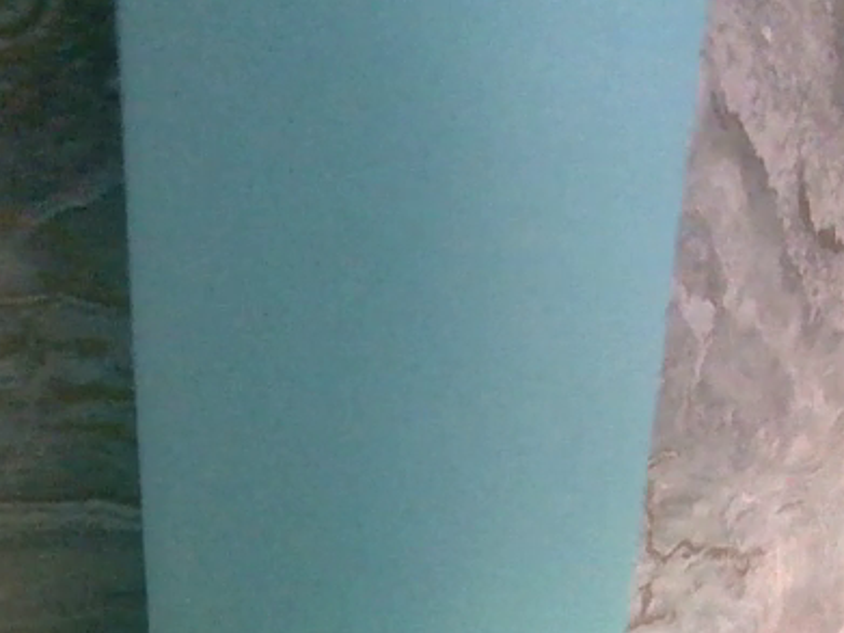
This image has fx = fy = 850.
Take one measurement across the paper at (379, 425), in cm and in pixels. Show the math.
Real size: about 4.0 cm
Opposite edges: (139, 425), (650, 425)
Size in the image = 650 - 139 = 511 px
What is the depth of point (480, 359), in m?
0.057
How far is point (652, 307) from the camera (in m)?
0.064
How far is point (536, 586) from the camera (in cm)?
6.5
